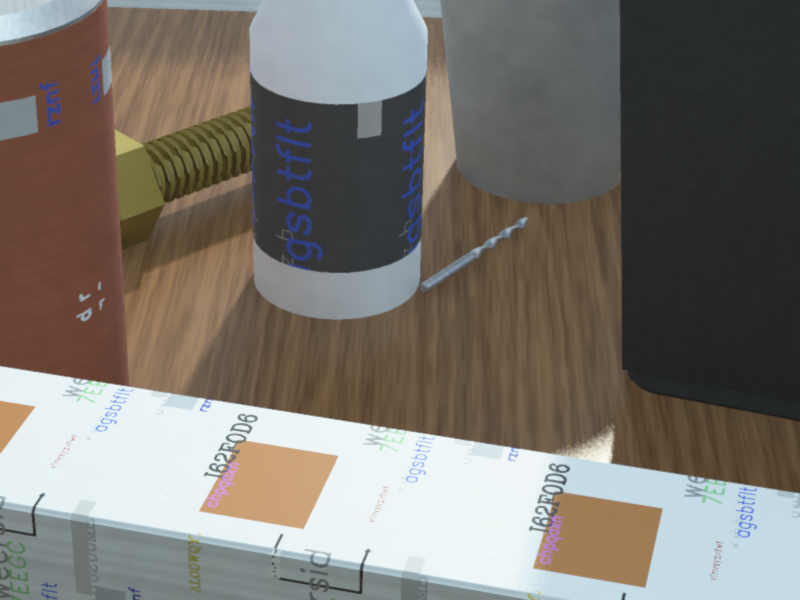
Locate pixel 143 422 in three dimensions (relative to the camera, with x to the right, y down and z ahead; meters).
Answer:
(-0.045, 0.021, 0.338)

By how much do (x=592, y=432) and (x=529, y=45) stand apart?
0.133 meters

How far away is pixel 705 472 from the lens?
0.482 metres

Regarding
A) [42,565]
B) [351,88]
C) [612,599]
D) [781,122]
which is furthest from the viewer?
[351,88]

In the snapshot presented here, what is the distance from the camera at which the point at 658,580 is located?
30.4 cm

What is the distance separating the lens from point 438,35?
72.0 centimetres

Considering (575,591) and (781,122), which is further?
(781,122)

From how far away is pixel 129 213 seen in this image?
0.558 metres

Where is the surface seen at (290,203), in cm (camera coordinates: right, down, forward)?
(-3.0, -2.6, 52.7)

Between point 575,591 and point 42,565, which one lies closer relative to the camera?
point 575,591

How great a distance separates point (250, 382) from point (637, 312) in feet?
0.342

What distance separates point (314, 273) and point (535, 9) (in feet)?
0.341

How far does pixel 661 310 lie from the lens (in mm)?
485

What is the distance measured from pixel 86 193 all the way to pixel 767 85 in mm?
154

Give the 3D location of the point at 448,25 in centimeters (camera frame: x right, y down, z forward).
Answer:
(1.5, -8.4, 59.2)

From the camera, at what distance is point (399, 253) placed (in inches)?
21.26

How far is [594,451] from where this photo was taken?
19.25 inches

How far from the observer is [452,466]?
0.329m

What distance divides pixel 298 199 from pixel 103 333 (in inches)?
3.29

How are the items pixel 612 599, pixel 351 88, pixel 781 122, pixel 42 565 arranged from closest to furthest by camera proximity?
pixel 612 599
pixel 42 565
pixel 781 122
pixel 351 88

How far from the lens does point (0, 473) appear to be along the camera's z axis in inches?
12.77

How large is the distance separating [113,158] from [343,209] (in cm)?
8.9
